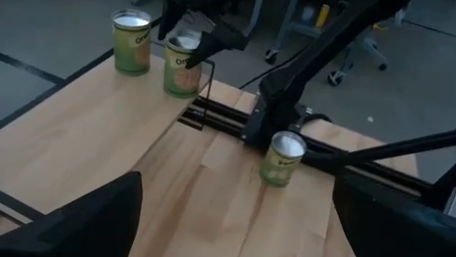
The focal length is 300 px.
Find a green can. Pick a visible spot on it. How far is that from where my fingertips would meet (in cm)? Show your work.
Where the fingertips would meet: at (245, 190), depth ≈ 11.0 cm
Green can: at (181, 78), depth ≈ 51.9 cm
Forward = object depth - fingertip depth = 51.9 - 11.0 = 40.9 cm
Right of the fingertips ≈ -7.2 cm
Down from the fingertips ≈ -12.1 cm
Total distance = sqrt(forward^2 + right^2 + down^2) = sqrt(40.9^2 + (-7.2)^2 + (-12.1)^2) = 43.3 cm
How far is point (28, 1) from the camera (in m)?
2.86
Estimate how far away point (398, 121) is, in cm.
235.8
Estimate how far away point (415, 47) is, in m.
3.46
